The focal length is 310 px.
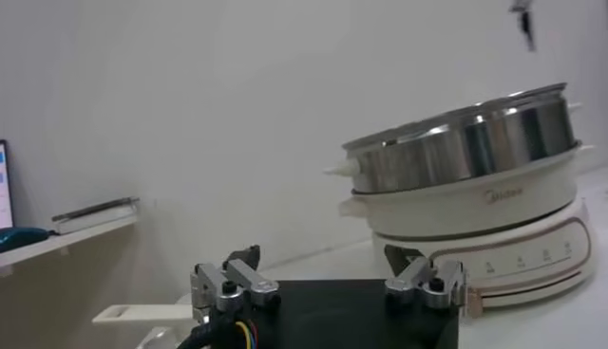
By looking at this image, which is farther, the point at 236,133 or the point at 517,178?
the point at 236,133

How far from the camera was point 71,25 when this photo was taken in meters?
0.716

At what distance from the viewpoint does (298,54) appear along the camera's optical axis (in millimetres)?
748

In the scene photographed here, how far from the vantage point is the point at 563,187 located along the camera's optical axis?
336 mm

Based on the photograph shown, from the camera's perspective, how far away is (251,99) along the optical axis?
0.748 m

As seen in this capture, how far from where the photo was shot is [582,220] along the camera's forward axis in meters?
0.343

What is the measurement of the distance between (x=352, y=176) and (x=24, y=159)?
2.558ft

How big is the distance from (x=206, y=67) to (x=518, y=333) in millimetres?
744

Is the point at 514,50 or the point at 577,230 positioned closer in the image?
the point at 577,230

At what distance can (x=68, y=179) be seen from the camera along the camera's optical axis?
0.735 meters

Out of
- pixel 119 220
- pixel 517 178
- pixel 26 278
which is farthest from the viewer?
pixel 26 278

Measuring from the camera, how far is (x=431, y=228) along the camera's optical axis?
0.356 metres

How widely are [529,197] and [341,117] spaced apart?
493mm

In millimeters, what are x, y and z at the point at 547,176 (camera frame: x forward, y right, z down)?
(325, 255, -3)

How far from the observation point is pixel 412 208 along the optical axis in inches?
14.34

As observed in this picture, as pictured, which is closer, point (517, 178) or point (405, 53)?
point (517, 178)

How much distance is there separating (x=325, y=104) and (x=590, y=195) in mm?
569

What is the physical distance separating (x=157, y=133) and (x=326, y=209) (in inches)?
17.47

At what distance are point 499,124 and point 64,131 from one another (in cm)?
86.9

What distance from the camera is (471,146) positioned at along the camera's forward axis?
32.5 centimetres

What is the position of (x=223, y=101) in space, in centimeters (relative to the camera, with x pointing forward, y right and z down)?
(74.5, -19.2, -18.5)

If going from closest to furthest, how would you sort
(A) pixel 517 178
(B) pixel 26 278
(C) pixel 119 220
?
(A) pixel 517 178
(C) pixel 119 220
(B) pixel 26 278

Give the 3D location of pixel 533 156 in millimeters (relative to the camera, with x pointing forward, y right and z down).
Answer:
(318, 235, -24)
